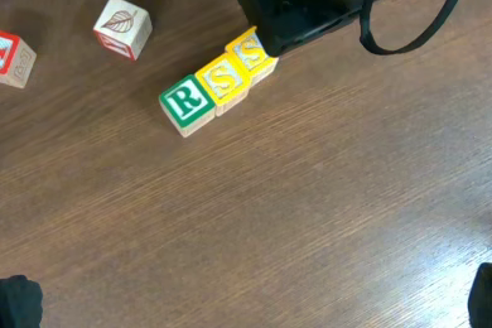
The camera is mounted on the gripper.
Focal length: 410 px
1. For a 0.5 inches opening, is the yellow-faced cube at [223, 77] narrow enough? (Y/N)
N
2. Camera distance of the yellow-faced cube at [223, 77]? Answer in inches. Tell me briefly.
Close to 11.7 inches.
